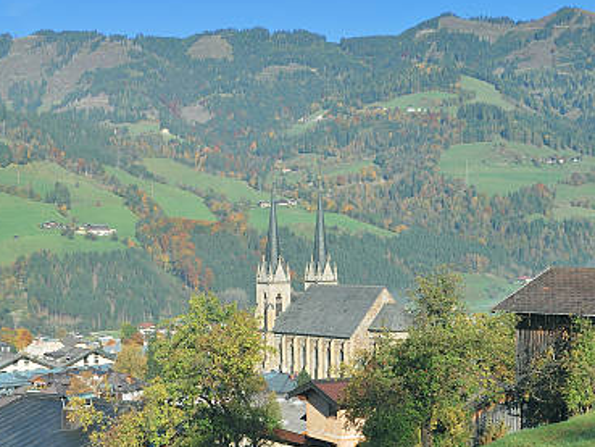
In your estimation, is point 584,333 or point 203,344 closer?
point 203,344

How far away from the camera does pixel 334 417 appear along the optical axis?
1447 inches

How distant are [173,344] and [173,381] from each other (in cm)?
125

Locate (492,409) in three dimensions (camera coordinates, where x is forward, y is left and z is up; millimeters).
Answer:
(35682, -7460, -7106)

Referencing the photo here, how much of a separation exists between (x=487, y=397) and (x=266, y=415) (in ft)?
32.9

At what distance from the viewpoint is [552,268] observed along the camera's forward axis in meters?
37.3

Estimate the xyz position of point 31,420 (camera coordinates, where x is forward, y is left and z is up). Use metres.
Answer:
(30.75, 8.94, -6.61)

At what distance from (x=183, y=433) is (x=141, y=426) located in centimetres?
222

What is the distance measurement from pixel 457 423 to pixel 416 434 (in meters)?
1.72

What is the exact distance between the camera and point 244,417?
89.7ft

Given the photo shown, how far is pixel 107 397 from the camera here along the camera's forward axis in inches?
1123

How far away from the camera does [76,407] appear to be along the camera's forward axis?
25671mm

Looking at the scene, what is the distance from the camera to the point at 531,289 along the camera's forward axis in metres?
36.9

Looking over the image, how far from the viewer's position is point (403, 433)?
30285 mm

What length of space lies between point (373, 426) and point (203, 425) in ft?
21.3

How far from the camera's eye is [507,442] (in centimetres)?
2838

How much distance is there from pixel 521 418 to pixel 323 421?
7727 millimetres

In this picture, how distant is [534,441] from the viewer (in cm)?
2732

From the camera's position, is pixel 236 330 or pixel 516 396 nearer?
pixel 236 330

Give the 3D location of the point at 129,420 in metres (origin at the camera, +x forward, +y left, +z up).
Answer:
(24.60, 4.49, -5.27)

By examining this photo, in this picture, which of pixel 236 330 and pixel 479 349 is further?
pixel 479 349
